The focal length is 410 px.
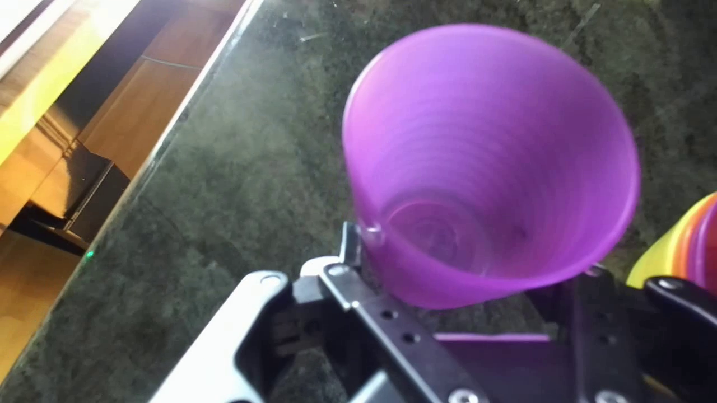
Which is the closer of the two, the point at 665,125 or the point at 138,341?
the point at 138,341

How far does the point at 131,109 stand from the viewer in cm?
113.9

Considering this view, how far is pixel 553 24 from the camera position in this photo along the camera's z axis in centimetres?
27.5

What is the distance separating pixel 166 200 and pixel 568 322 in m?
0.18

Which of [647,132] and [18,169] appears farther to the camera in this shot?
[18,169]

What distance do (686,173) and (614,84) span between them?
0.07 metres

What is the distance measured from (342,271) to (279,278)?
1.9 centimetres

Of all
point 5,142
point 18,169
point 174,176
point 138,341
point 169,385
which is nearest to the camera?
point 169,385

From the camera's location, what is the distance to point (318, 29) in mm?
256

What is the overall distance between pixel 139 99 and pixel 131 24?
803 millimetres

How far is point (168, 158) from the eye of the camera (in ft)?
0.70

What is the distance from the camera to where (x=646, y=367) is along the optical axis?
11.6 cm

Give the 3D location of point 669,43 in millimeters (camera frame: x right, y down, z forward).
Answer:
(207, -108, 277)

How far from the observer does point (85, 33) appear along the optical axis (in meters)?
0.39

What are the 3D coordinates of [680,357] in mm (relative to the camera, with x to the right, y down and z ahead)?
(91, 44, 117)

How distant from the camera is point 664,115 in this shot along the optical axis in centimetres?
25.1

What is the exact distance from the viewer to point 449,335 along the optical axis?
10.2 cm
